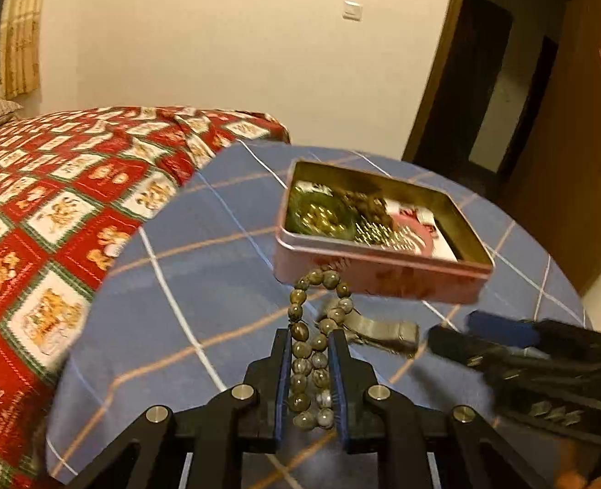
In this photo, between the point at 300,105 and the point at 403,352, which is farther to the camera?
the point at 300,105

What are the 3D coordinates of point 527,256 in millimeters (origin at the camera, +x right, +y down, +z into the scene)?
(346, 11, 328)

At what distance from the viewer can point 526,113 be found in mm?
2137

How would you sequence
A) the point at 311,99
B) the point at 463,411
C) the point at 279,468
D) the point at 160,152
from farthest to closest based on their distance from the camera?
the point at 311,99, the point at 160,152, the point at 279,468, the point at 463,411

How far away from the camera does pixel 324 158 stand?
43.1cm

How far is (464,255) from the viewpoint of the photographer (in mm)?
271

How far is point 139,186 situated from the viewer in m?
0.306

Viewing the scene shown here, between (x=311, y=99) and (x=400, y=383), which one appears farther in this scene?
(x=311, y=99)

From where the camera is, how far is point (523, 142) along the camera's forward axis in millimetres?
2334

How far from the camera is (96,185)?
0.287 meters

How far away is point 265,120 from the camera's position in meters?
0.650

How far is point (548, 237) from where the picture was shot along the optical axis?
3.328 ft

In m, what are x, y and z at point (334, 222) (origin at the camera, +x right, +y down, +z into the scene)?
(0.034, -0.021, 0.278)

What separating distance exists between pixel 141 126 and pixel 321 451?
1.959ft

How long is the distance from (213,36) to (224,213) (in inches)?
58.97

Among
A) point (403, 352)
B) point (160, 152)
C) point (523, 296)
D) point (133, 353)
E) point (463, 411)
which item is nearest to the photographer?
point (463, 411)

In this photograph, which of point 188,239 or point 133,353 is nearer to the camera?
point 133,353

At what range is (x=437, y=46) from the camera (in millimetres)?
1022

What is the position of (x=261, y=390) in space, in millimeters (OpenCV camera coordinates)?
(-12, 45, 79)

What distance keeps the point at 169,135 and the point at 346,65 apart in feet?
3.761

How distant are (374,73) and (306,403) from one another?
1.479 metres

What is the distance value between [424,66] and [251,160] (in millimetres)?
1271

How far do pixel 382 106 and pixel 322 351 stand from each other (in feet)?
4.792
